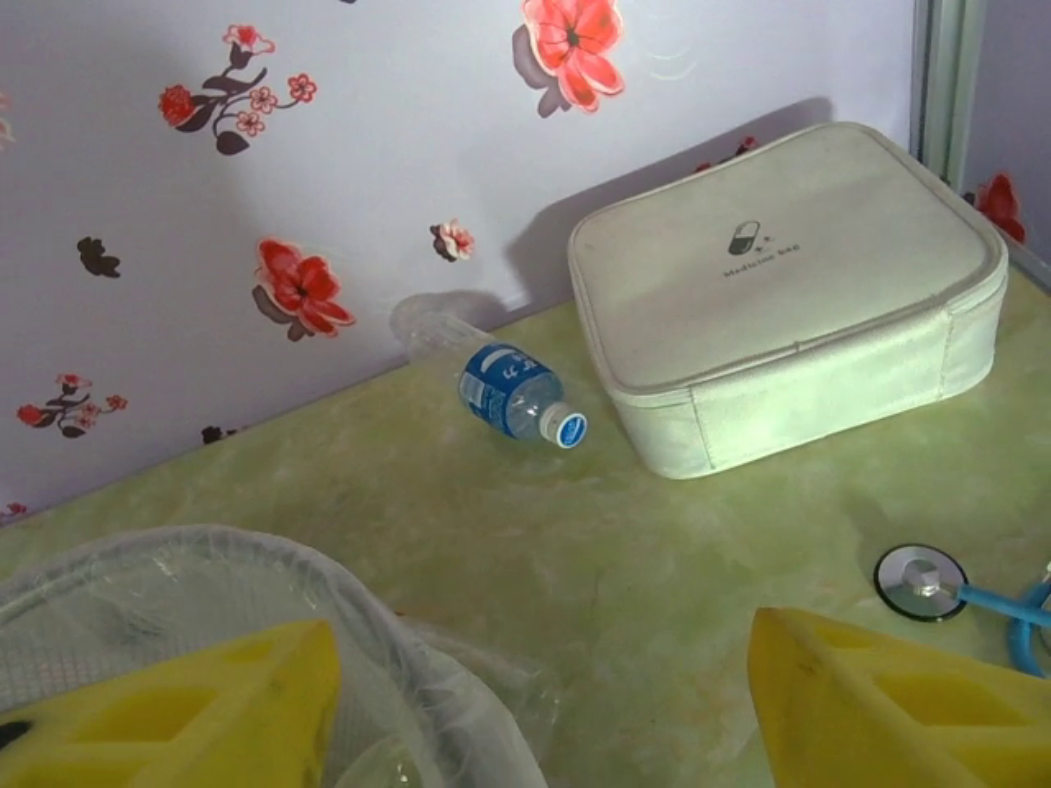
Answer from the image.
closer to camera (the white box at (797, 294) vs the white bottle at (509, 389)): the white box
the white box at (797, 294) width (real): 10.1 in
